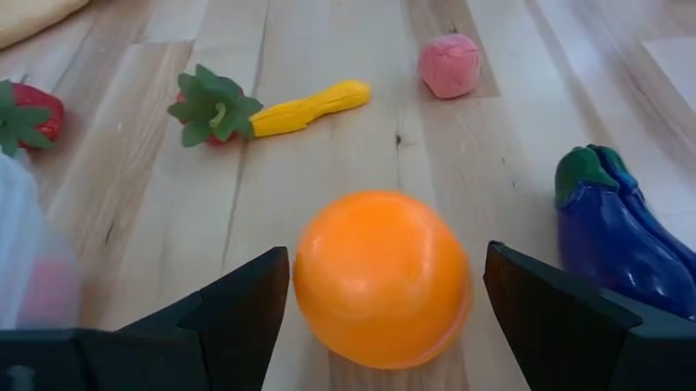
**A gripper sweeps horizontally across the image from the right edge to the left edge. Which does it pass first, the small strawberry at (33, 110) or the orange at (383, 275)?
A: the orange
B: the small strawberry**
A

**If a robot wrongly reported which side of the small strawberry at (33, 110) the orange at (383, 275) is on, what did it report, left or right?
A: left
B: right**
A

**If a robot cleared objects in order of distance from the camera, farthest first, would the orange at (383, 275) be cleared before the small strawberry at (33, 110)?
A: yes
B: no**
B

